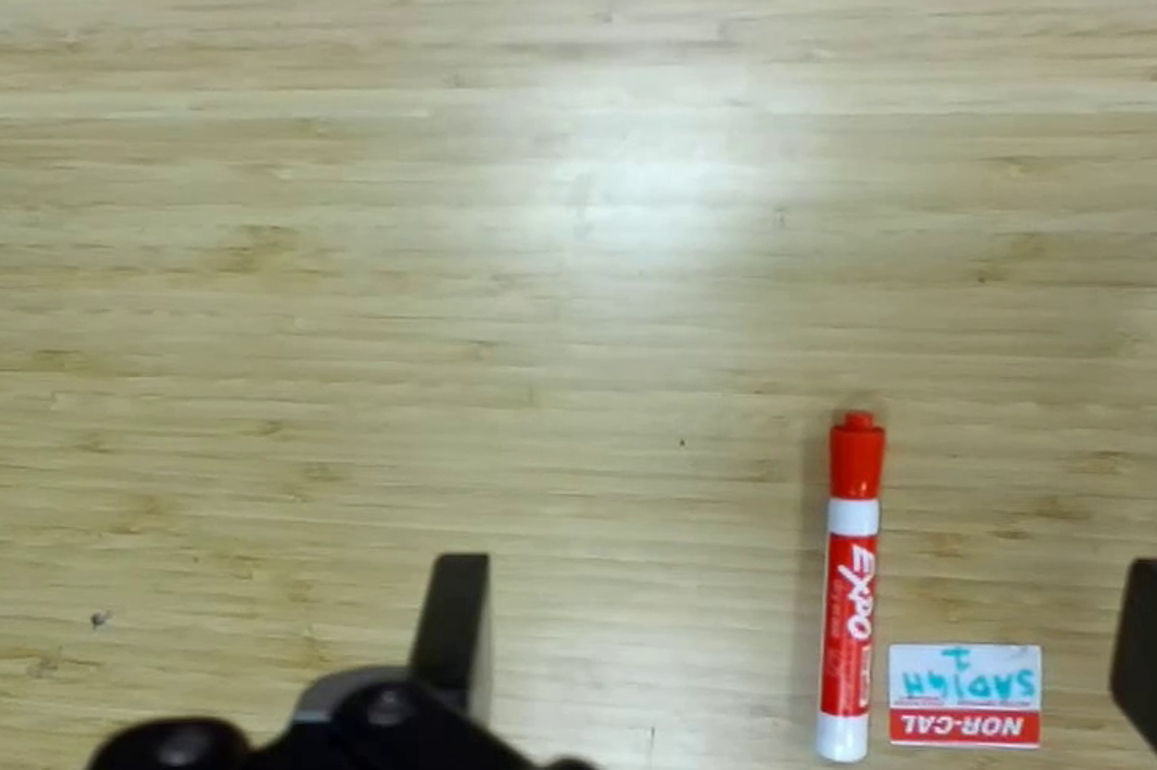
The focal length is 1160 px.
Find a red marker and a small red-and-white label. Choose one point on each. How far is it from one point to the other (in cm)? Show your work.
Red marker: at (848, 624), depth ≈ 38.9 cm
Small red-and-white label: at (966, 696), depth ≈ 40.7 cm
Difference in the image plane ≈ 5.4 cm
Depth difference = 40.7 − 38.9 = 1.8 cm
Total distance = √(difference in the image plane² + depth difference²) = √(5.4² + 1.8²) = 5.7 cm
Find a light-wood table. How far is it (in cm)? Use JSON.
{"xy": [215, 278], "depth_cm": 42.4}
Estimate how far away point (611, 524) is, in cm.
41.6
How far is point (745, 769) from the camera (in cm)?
42.7
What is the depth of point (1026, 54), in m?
0.361
